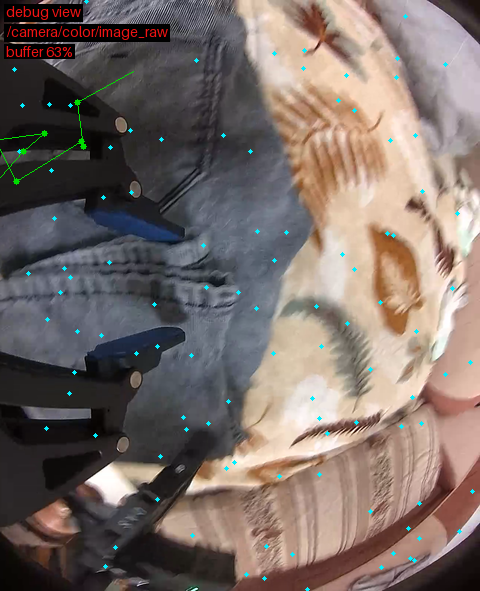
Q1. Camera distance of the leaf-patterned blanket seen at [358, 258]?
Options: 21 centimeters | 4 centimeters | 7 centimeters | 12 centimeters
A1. 21 centimeters

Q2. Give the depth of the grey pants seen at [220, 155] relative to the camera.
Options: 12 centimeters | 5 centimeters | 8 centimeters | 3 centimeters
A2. 12 centimeters

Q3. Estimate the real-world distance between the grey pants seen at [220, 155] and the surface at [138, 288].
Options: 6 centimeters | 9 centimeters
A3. 9 centimeters

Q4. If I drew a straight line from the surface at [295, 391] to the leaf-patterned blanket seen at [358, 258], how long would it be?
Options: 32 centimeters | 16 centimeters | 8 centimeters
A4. 16 centimeters

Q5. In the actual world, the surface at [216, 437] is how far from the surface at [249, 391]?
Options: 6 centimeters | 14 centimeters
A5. 6 centimeters

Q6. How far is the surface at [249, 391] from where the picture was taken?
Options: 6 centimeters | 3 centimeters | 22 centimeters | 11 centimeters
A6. 22 centimeters

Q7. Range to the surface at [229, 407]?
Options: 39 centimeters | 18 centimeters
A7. 18 centimeters

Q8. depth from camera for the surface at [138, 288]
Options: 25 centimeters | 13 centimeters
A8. 13 centimeters

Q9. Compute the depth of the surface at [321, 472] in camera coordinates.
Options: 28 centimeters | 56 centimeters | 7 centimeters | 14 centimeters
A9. 28 centimeters

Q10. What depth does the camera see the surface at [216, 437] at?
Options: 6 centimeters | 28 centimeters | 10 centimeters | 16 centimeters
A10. 16 centimeters

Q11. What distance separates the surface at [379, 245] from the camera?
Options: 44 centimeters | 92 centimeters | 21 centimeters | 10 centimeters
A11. 21 centimeters

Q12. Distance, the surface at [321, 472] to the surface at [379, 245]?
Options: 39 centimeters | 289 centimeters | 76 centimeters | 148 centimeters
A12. 39 centimeters

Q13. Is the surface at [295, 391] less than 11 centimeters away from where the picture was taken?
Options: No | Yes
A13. No

